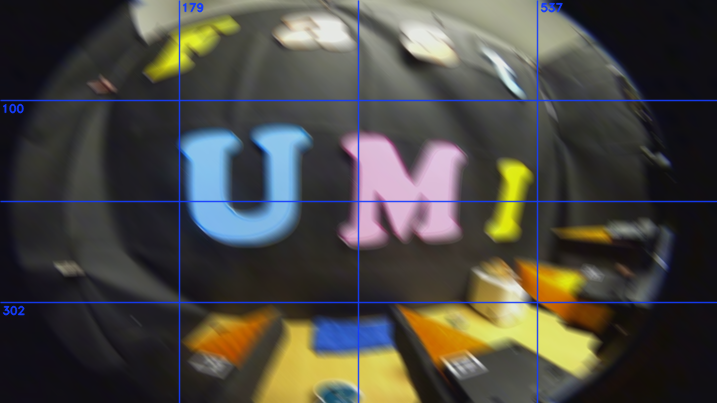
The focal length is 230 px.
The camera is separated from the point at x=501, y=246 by 66.3 cm.
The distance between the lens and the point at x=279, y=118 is 49.7 cm.
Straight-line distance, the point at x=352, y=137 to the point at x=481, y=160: 41.8 cm.
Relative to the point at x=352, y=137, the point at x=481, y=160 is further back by 8.1 cm.
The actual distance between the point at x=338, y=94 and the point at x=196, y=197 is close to 48.6 cm.
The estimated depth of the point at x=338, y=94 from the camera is 53.8 cm.
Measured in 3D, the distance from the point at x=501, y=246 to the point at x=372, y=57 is 84.9 cm.
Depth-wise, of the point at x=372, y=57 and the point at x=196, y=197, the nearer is the point at x=196, y=197.
